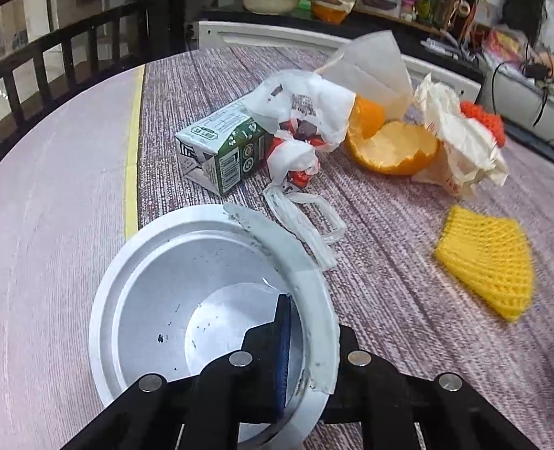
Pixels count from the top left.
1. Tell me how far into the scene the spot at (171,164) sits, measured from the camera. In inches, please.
9.6 in
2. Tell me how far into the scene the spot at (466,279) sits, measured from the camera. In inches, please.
6.8 in
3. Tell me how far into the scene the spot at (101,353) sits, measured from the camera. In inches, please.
3.9 in
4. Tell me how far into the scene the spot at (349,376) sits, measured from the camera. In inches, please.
2.9 in
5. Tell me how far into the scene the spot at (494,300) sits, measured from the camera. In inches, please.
6.3 in
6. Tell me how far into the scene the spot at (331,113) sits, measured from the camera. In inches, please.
7.8 in
